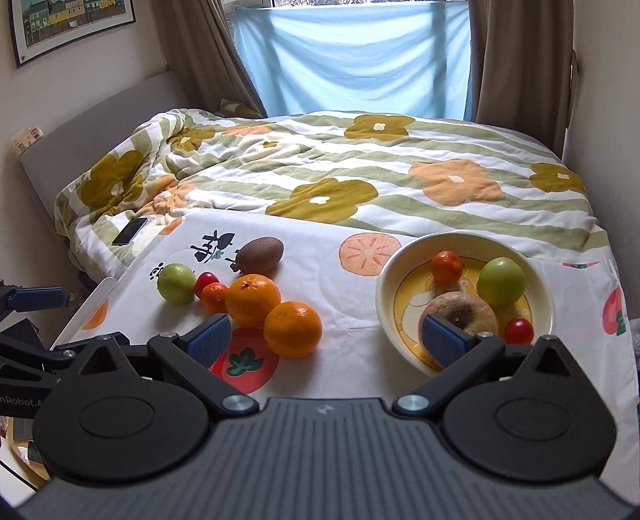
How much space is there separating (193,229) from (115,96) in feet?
4.010

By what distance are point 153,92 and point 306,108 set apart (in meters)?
0.894

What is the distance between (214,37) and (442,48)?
1.230 m

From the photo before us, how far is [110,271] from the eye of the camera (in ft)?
2.373

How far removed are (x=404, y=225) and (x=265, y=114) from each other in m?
1.371

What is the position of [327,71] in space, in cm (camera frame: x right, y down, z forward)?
(2.0, -94.6, 142.4)

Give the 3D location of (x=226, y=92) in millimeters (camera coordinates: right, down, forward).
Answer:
(-608, -956, 1617)

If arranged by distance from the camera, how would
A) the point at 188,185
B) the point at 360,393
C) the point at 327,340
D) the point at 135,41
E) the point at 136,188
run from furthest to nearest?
the point at 135,41
the point at 188,185
the point at 136,188
the point at 327,340
the point at 360,393

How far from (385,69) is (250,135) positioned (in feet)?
2.584

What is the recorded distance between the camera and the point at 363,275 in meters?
0.357

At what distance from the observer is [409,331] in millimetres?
284

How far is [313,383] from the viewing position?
0.262 metres

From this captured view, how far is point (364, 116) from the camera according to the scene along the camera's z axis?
121.1 centimetres

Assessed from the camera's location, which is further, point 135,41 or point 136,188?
point 135,41

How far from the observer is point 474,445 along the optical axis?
40 mm

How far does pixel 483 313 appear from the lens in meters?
0.218

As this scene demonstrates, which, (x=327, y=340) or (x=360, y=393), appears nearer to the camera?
(x=360, y=393)

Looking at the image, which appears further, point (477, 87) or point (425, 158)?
point (477, 87)

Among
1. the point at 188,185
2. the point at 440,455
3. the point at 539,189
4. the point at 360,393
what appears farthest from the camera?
the point at 188,185

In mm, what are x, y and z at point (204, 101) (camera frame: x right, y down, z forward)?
(-753, -910, 1615)

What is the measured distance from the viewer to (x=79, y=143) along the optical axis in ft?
2.994

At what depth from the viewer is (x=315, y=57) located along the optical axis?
138.8 cm

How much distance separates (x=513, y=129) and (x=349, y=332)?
4.589ft
